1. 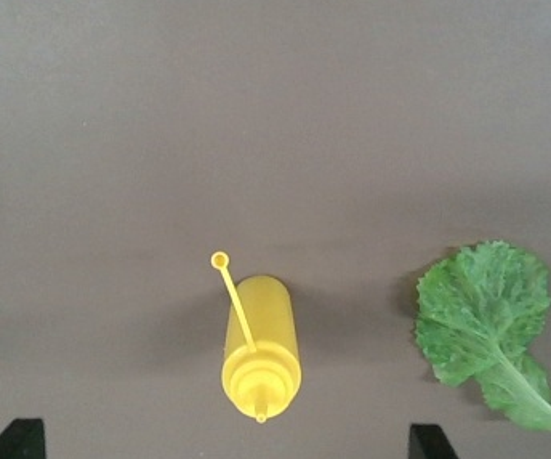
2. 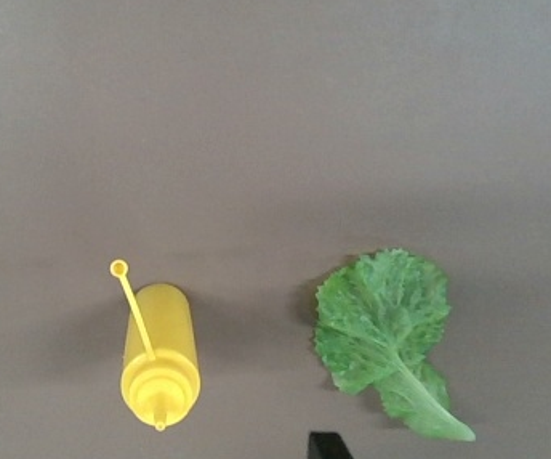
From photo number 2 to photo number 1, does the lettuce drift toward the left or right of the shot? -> right
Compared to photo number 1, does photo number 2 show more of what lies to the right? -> yes
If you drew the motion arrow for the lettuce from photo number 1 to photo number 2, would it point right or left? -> left
